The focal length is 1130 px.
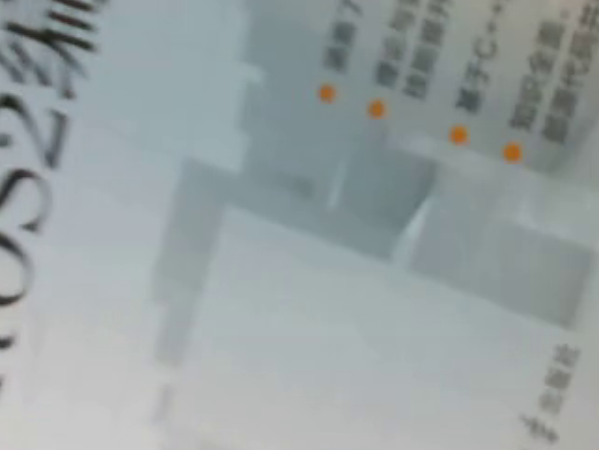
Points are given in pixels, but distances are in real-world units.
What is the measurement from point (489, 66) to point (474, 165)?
16 mm

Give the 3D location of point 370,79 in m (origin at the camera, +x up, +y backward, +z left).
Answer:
(0.023, -0.182, -0.011)

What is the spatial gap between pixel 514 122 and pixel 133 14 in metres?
0.067

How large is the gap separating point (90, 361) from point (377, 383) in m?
0.053

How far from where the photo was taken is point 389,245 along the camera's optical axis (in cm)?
18.3

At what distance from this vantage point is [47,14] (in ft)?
0.652

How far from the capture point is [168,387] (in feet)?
0.651

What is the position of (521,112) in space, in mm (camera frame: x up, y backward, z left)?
(17, -175, -35)

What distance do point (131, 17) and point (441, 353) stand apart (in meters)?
0.077

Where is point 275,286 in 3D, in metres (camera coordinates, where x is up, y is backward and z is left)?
(-0.010, -0.190, 0.004)

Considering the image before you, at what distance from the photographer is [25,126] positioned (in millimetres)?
202

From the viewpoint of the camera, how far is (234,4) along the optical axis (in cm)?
18.8

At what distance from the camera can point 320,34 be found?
0.184 m

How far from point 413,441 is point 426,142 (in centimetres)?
4.9

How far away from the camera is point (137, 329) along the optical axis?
19.9cm

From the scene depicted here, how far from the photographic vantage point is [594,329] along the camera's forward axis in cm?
17.5

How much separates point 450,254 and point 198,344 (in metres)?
0.047

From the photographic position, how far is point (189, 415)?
19.8cm
